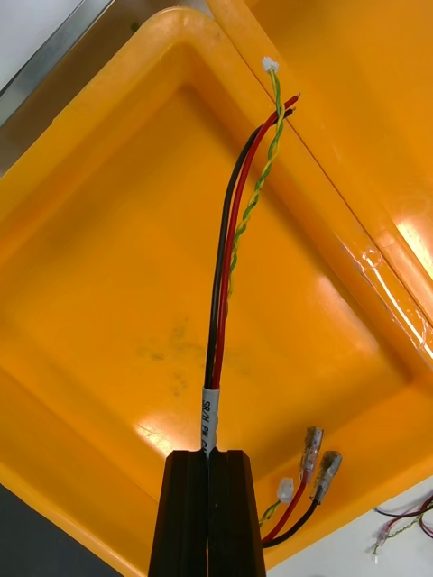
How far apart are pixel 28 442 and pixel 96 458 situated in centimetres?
6.8

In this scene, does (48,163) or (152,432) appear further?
(152,432)

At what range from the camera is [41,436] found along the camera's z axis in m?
0.292

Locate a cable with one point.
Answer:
[225, 270]

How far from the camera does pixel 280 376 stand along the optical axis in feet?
1.002

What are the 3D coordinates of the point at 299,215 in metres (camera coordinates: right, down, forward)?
(0.062, -0.049, 0.241)

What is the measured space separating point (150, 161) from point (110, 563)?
0.319m

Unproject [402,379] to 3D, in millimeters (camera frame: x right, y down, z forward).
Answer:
(169, 79, 307)

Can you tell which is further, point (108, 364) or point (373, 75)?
point (108, 364)

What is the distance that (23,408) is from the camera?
11.54 inches

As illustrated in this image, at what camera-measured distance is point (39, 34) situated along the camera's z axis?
0.740ft

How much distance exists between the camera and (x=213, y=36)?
17.1 cm

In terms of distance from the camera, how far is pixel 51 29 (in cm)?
22.5

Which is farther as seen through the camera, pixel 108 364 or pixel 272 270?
pixel 108 364

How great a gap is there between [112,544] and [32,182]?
0.283m

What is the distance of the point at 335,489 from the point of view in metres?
0.286

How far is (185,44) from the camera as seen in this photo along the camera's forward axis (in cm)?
17.3

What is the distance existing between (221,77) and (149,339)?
0.196 meters
